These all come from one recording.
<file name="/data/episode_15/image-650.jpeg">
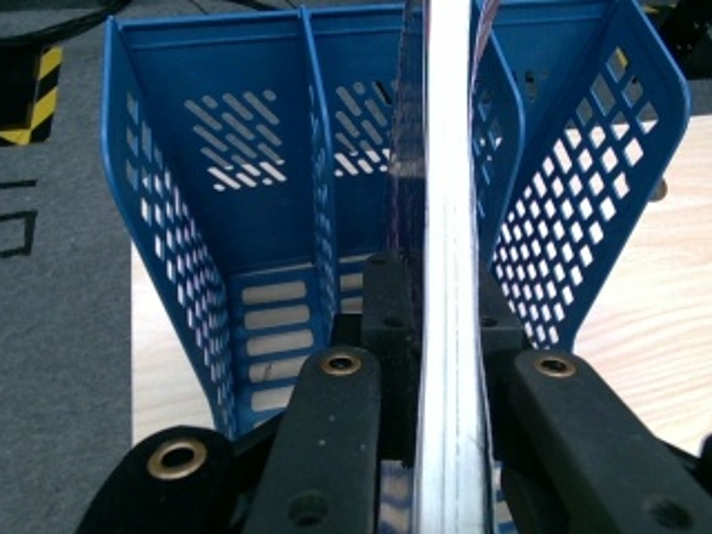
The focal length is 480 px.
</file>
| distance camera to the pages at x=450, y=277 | 0.075 meters |
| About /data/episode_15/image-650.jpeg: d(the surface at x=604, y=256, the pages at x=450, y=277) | 0.254 meters |
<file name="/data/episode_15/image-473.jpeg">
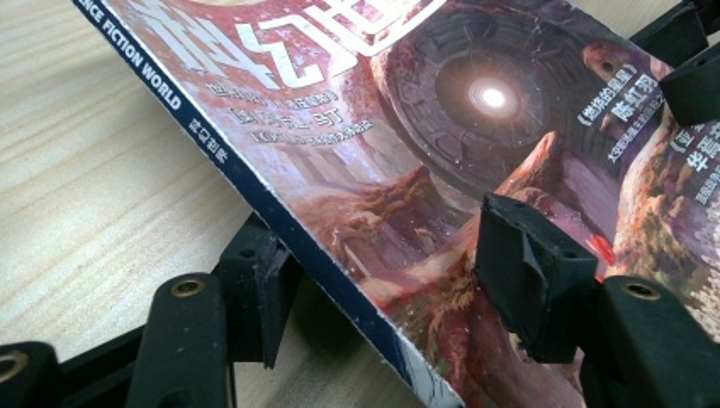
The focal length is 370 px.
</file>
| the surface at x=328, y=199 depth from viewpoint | 0.087 meters |
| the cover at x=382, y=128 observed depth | 0.117 meters |
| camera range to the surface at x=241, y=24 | 0.116 meters |
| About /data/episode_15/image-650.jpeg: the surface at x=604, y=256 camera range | 0.288 meters |
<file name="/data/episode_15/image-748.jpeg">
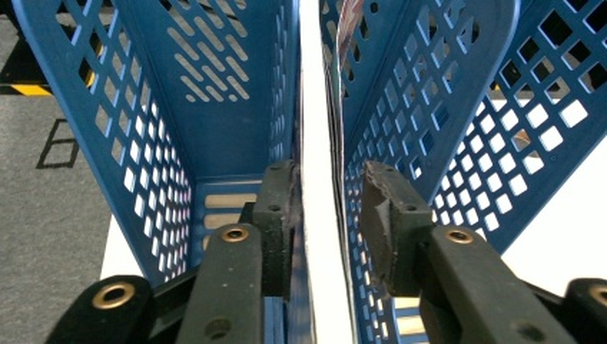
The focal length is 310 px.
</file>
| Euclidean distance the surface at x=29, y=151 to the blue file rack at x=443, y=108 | 1.322 meters |
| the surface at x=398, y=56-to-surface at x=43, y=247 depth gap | 0.682 meters |
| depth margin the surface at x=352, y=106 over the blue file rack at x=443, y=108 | 0.096 meters |
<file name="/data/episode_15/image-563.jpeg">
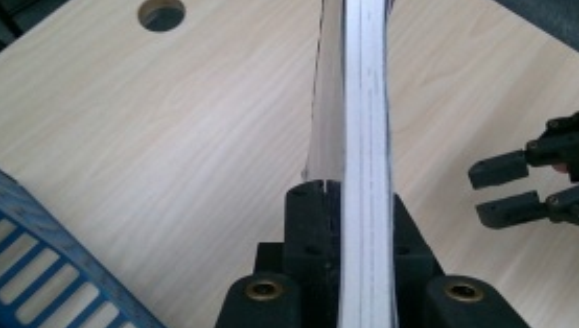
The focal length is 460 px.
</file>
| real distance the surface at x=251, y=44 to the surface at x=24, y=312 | 0.318 meters |
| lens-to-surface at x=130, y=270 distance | 0.377 meters |
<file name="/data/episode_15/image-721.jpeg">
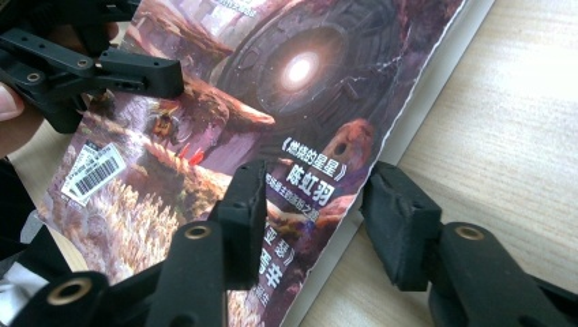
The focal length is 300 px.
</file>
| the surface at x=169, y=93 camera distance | 0.170 meters |
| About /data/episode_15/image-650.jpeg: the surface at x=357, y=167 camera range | 0.346 meters |
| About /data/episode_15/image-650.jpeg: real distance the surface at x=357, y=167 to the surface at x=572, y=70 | 0.152 meters |
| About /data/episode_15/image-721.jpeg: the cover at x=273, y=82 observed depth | 0.149 meters |
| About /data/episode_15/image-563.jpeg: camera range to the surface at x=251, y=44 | 0.472 meters |
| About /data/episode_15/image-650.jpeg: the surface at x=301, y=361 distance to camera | 0.429 meters |
